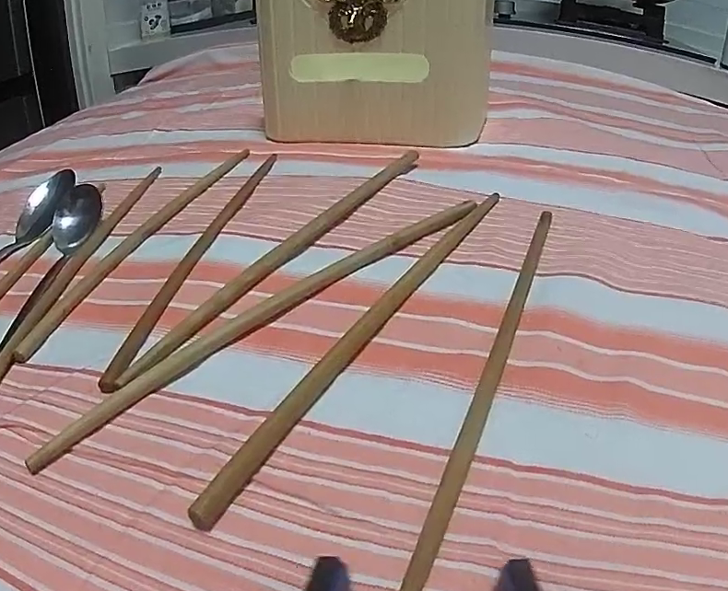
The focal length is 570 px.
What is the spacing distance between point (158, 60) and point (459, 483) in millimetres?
975

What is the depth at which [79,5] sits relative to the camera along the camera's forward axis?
32.32 inches

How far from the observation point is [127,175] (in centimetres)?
38.8

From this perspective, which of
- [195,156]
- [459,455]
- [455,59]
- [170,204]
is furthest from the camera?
[195,156]

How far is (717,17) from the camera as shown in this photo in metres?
1.011

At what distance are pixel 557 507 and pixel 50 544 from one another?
0.138 m

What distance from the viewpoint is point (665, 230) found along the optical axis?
272mm

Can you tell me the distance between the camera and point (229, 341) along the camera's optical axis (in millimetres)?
202

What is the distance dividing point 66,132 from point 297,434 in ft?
1.883

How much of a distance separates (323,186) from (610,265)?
16.4 cm

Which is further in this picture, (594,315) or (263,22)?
(263,22)

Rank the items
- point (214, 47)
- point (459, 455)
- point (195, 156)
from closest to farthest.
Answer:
point (459, 455) < point (195, 156) < point (214, 47)

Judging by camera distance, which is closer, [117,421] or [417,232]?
[117,421]

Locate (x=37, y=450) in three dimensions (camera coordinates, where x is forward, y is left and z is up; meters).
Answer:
(0.153, 0.104, -0.043)

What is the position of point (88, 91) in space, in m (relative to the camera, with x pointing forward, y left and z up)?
(0.910, 0.502, 0.398)

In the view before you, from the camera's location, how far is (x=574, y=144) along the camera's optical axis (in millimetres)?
396

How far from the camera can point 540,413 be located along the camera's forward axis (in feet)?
0.534

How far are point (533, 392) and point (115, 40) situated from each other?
1056mm

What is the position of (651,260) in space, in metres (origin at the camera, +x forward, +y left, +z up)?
(0.245, -0.135, 0.022)

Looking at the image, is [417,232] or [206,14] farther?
[206,14]

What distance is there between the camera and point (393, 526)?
131 mm

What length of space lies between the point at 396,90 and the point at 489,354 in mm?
250

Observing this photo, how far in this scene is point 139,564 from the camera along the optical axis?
0.122 meters
